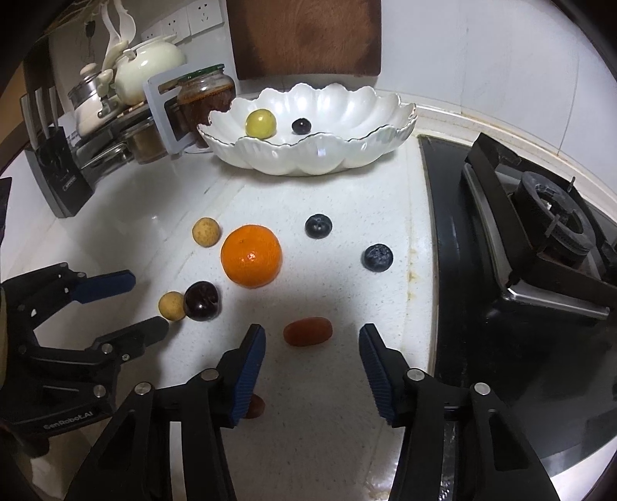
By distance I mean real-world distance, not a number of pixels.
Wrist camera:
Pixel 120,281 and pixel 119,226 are 183 mm apart.
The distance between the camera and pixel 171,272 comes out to 191 mm.
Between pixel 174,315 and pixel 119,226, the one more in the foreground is pixel 174,315.
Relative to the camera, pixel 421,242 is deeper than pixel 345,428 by 77 mm.
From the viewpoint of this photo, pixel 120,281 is 139 mm away.
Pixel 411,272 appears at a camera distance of 171 mm.
